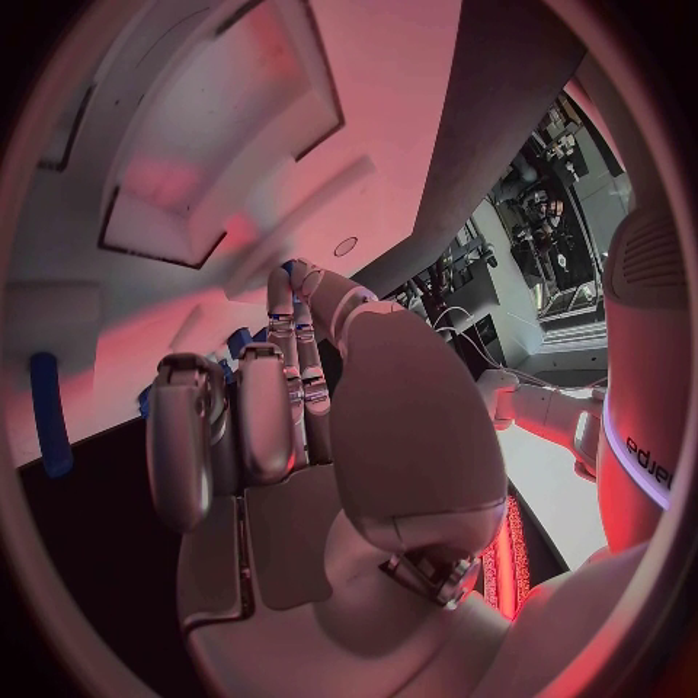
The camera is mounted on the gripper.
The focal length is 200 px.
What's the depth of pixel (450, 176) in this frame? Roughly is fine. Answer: Depth: 14 centimetres.
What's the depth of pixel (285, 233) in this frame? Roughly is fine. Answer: Depth: 10 centimetres.
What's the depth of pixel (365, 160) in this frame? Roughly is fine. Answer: Depth: 8 centimetres.
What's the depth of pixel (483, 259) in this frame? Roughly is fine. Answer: Depth: 121 centimetres.
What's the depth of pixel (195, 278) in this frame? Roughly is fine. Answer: Depth: 9 centimetres.
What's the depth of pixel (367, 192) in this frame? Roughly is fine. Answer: Depth: 11 centimetres.
